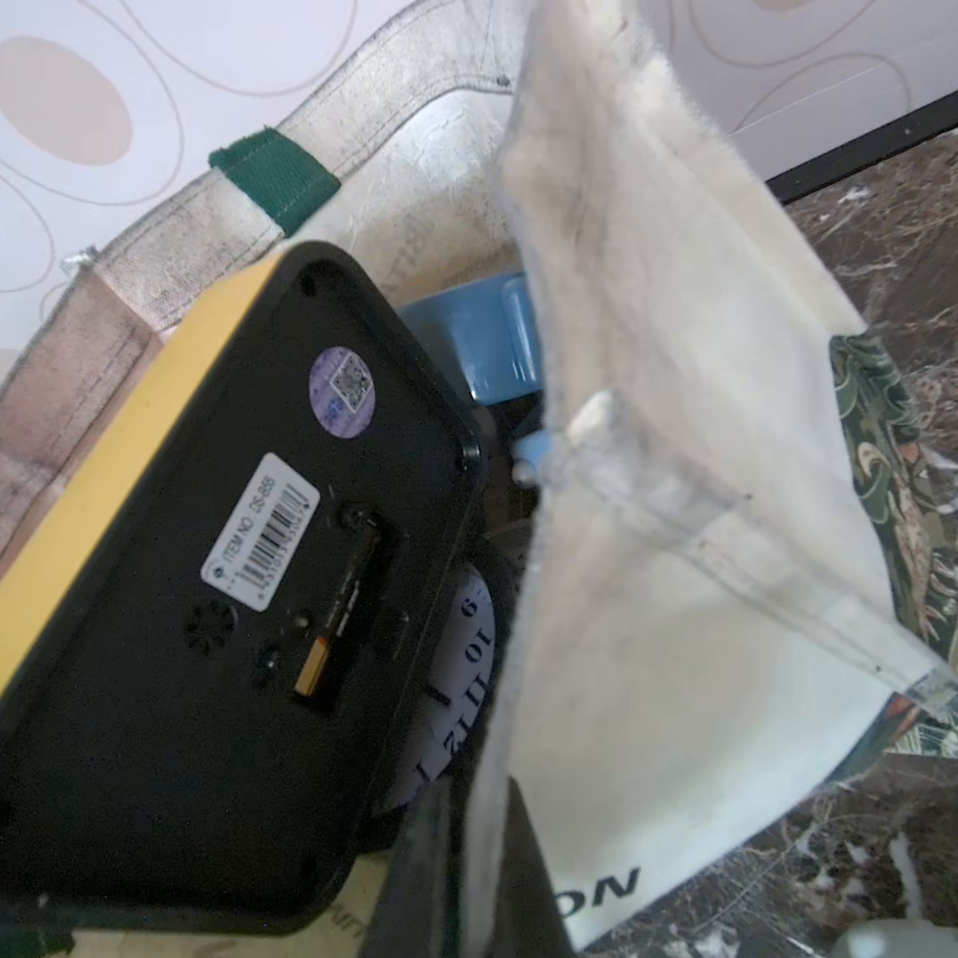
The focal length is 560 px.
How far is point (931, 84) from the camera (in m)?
0.30
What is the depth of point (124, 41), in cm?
25.1
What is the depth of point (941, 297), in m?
0.26
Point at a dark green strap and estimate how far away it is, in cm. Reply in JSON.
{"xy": [267, 163], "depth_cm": 20.0}
